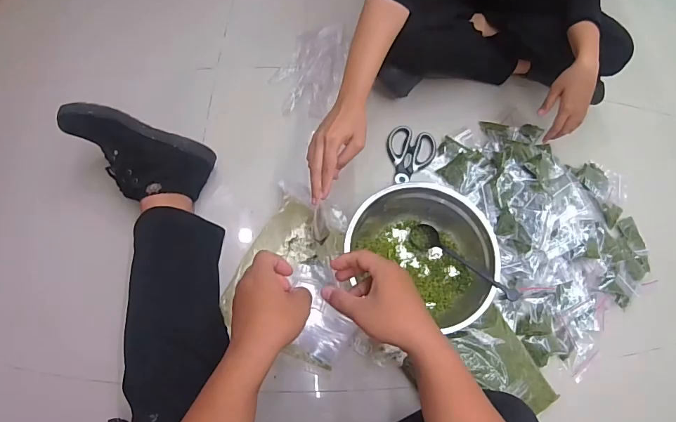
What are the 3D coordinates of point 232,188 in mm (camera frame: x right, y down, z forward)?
(-175, -38, 707)

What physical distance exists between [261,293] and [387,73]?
48.5cm

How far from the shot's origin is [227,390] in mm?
382

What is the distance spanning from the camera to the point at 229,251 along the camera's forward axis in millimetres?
658

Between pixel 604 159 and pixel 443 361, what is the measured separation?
0.673 meters

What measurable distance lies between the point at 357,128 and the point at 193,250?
29.6 cm

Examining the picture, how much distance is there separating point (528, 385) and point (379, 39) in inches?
22.09

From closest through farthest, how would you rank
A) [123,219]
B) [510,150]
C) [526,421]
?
[526,421], [123,219], [510,150]

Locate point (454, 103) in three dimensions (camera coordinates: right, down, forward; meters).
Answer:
(0.230, -0.215, 0.825)

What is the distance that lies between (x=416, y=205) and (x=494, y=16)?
1.402 ft

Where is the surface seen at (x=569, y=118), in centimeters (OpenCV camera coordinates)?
(38.7, -16.1, 64.6)

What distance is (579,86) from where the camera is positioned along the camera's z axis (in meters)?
0.616

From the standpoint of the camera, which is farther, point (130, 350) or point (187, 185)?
point (187, 185)

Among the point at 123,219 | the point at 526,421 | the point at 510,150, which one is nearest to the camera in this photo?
the point at 526,421

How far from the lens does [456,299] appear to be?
2.143ft

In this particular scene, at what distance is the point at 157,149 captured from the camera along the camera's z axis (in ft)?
2.044

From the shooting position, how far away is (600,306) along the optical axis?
0.649 m

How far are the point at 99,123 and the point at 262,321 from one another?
414 mm

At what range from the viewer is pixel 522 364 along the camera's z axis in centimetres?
57.3

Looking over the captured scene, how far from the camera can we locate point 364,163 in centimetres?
74.1

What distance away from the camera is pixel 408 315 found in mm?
432

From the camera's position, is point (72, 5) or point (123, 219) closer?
point (123, 219)

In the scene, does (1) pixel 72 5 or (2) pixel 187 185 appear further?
(1) pixel 72 5
